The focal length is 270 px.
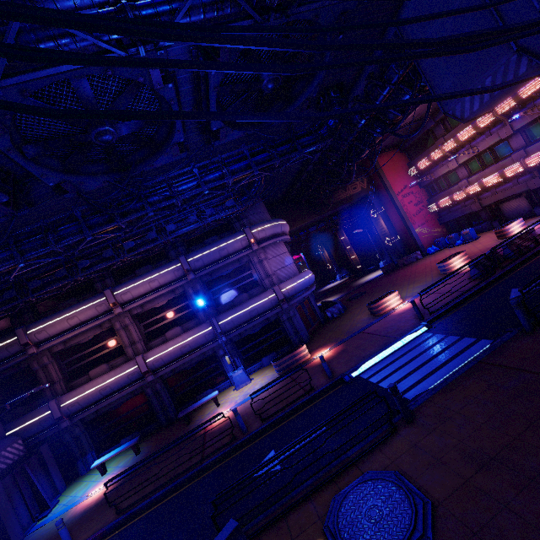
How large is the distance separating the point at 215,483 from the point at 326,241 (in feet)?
141

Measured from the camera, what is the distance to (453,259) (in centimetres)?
1889

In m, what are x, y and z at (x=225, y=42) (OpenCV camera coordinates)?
(-0.17, -0.88, 1.04)

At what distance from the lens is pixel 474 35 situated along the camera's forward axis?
4.21ft

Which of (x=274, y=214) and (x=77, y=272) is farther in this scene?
(x=274, y=214)

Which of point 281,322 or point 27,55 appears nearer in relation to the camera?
point 27,55

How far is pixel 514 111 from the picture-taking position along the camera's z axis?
2097 centimetres

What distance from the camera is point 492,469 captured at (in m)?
5.12

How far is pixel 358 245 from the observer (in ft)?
132

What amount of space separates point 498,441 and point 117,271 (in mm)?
20112

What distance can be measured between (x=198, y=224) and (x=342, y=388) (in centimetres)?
1191

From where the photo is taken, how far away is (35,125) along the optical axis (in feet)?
25.2

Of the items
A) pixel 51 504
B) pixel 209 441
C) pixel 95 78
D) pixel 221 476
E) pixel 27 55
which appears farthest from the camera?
pixel 51 504

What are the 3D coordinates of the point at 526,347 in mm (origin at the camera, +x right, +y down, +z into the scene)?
(7499, 2261, 7906)

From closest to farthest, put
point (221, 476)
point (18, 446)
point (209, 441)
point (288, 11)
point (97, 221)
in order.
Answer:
point (288, 11) < point (221, 476) < point (97, 221) < point (209, 441) < point (18, 446)

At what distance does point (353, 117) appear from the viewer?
17.5m

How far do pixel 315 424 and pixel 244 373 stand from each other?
829 centimetres

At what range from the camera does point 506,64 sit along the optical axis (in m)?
9.05

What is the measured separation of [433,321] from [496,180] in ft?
60.8

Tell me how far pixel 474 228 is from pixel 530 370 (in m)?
25.7

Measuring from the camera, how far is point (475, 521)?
14.7ft

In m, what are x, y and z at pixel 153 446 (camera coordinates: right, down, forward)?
(-6.39, 9.67, 14.77)

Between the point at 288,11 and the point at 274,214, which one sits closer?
the point at 288,11
